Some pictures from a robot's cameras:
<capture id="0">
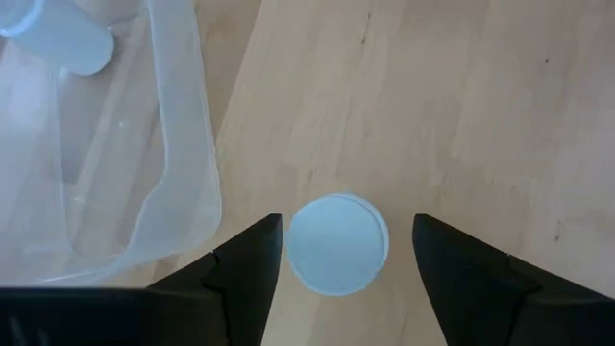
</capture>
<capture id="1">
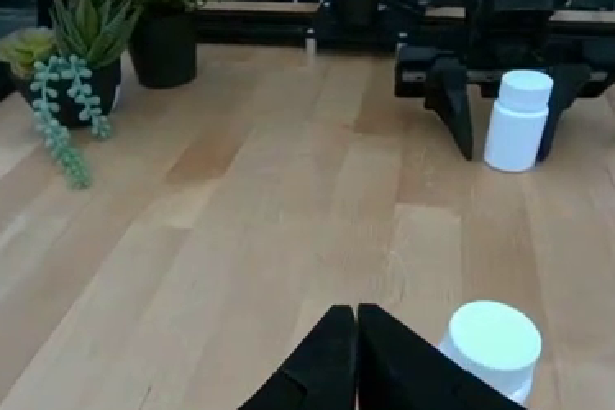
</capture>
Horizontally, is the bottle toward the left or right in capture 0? Left.
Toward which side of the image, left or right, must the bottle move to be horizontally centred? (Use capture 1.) Left.
